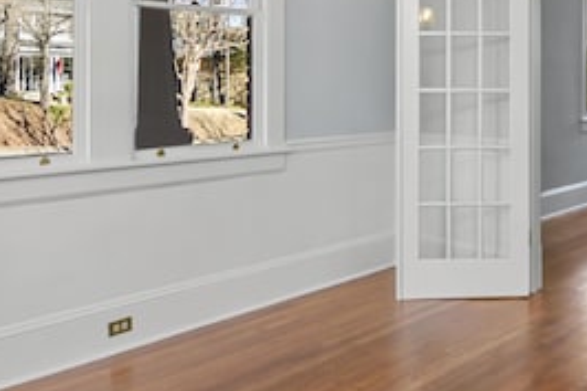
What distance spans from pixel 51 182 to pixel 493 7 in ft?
8.63

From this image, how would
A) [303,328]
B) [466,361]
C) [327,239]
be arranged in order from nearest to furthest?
[466,361]
[303,328]
[327,239]

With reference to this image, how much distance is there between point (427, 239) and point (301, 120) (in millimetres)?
1105

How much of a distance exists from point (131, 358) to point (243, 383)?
2.31 ft

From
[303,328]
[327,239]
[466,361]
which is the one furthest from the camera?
[327,239]

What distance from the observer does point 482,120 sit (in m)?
4.48

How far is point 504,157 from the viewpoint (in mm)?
4463

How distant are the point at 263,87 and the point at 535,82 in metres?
1.71

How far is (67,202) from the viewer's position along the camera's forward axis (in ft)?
12.5

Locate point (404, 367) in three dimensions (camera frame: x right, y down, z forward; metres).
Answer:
(0.54, 0.79, 3.52)

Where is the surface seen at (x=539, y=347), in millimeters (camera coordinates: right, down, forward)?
(1233, 764, 3621)

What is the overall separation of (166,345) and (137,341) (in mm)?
146

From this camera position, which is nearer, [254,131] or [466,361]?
[466,361]

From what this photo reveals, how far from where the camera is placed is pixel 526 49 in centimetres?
423

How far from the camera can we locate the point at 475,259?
4.53 meters

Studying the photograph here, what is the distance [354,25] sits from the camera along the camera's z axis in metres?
4.92

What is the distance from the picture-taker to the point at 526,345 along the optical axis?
3667mm

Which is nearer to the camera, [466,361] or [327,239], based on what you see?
[466,361]

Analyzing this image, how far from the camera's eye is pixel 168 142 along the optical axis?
4208 mm

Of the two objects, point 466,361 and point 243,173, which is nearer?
point 466,361

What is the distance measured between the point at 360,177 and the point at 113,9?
2.03 metres

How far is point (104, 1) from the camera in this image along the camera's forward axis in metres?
3.78

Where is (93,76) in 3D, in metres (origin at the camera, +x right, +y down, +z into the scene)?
(-0.95, -0.60, 3.81)
